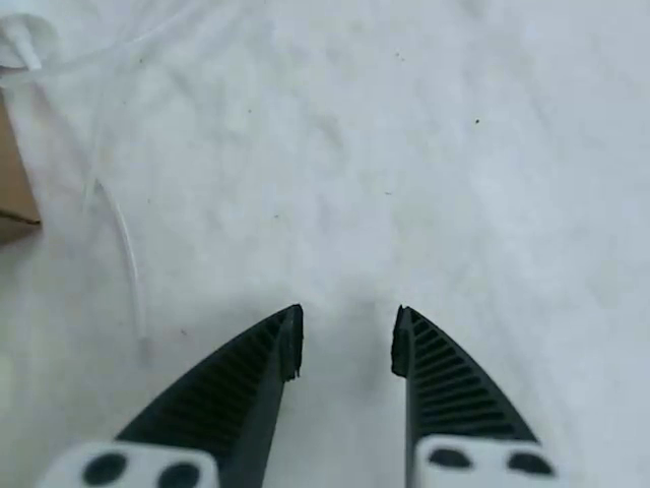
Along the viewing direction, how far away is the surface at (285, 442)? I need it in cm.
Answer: From the viewpoint of this photo, the surface at (285, 442) is 17.9 cm away.
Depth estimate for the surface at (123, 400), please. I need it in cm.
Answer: The camera sees the surface at (123, 400) at a depth of 17.6 cm.
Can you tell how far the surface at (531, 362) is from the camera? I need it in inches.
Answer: The estimated depth of the surface at (531, 362) from the camera is 7.4 in.
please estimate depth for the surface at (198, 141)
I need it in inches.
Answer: From the lens, the surface at (198, 141) is about 7.7 in away.
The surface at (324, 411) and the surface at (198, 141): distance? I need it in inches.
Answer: The estimated distance from the surface at (198, 141) to the surface at (324, 411) is 4.8 in.
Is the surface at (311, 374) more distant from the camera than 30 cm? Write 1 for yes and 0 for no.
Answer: 0
